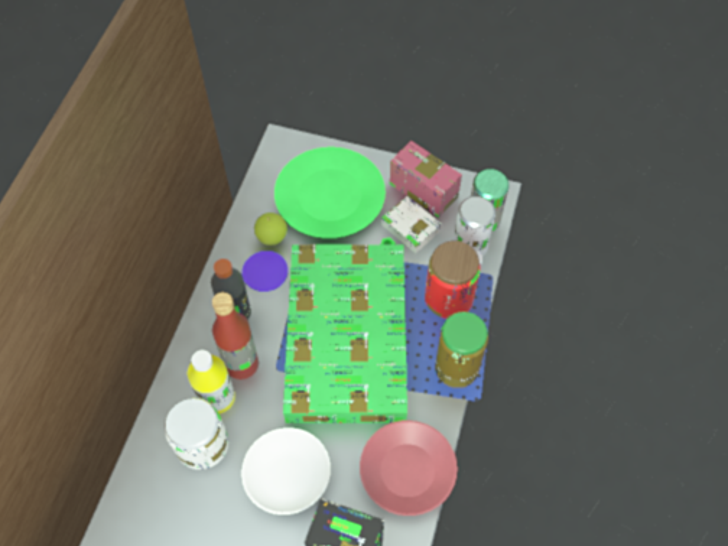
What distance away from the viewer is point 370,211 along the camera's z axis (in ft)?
5.398

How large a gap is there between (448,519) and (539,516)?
245mm

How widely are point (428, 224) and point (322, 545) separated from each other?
2.151ft

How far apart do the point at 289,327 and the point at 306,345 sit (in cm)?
4.7

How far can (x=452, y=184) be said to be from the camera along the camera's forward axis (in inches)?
63.04

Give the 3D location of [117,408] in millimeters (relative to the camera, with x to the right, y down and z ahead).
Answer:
(-487, 268, 1716)

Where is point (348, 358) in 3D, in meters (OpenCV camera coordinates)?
(-0.025, 0.145, 1.450)

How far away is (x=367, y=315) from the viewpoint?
4.891ft

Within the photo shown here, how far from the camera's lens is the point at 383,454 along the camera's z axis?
141.4 cm

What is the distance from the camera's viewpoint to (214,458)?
1.386 m

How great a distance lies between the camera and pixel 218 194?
78.20 inches

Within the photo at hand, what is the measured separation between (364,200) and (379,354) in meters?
0.353

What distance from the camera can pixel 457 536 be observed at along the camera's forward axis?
225.5 cm

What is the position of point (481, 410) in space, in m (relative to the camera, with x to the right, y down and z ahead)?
(0.336, 0.393, 2.429)

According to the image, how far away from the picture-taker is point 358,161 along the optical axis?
170.5 cm

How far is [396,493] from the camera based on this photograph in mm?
1383
